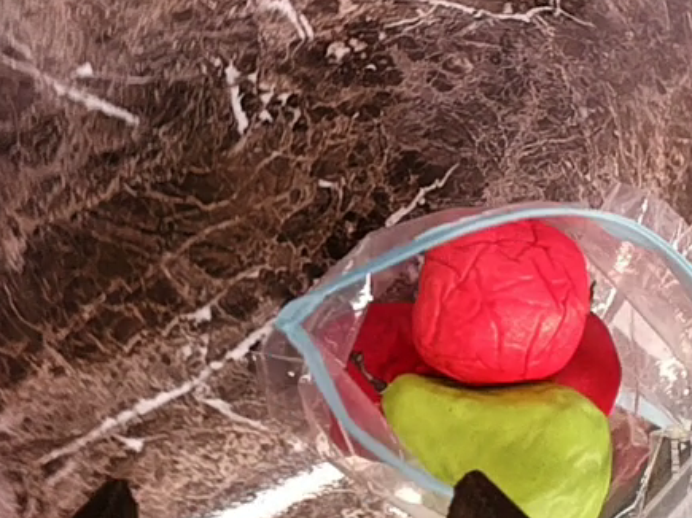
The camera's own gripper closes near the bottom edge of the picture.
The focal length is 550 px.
* **end effector tip to the red round toy fruit at x=505, y=294 distance:** 0.11 metres
* **the green pear at x=540, y=437 left/right of gripper:** right
* **gripper approach distance the green pear at x=540, y=437:** 0.05 metres
